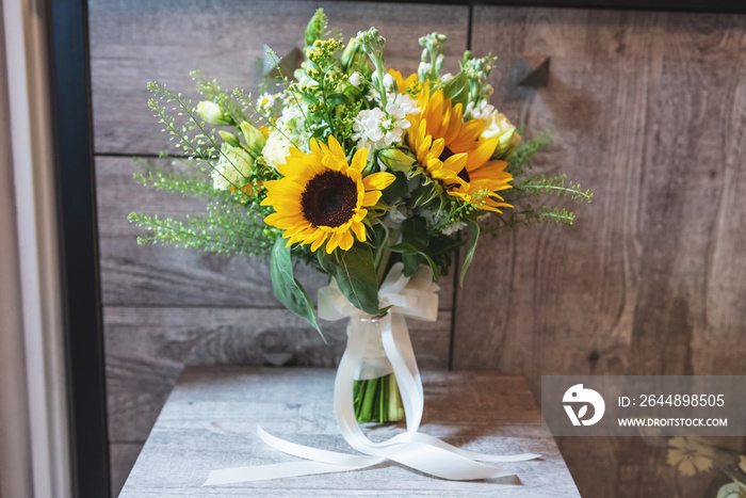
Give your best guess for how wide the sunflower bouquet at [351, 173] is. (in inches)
~14.7 inches
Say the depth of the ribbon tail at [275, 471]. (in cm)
~65.1 centimeters
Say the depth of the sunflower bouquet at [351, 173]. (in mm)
~589 millimeters
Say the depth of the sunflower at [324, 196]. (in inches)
~23.8 inches
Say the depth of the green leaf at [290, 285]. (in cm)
~64.5 centimeters
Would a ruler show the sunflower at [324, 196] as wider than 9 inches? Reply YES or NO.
NO
